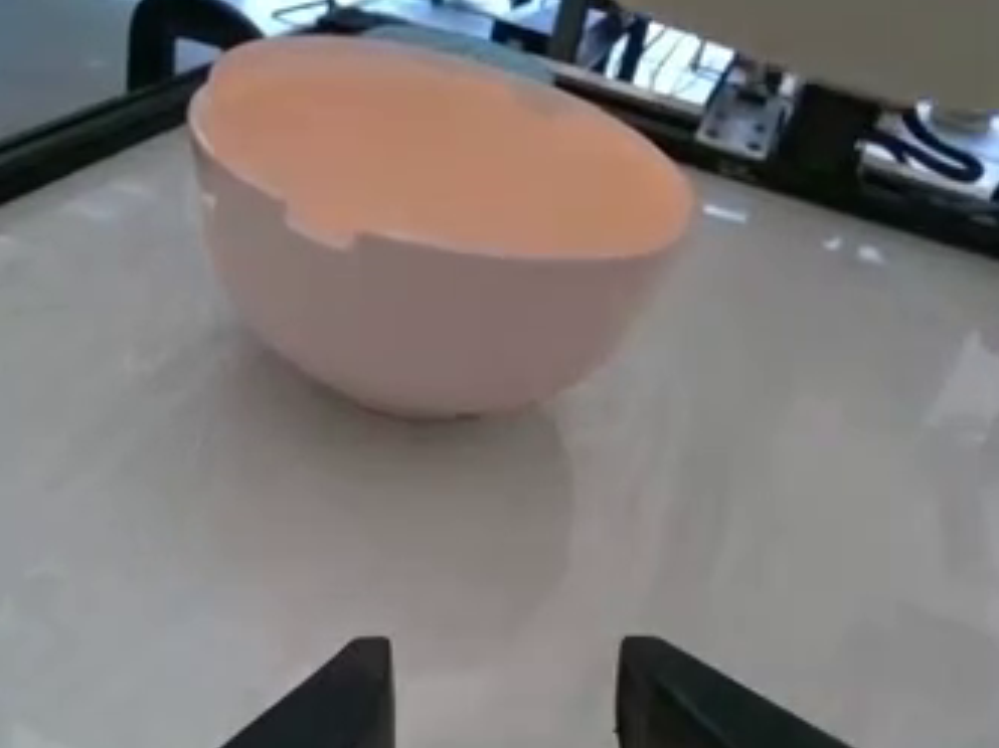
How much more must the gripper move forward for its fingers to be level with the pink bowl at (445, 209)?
Around 0.342 m.
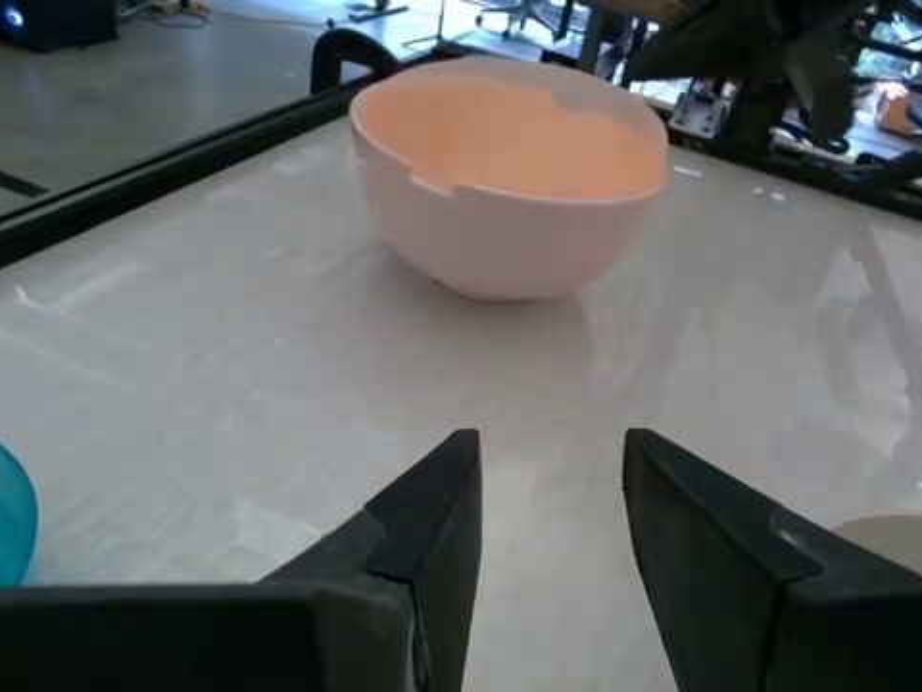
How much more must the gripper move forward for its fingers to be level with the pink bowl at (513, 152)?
Around 0.345 m.
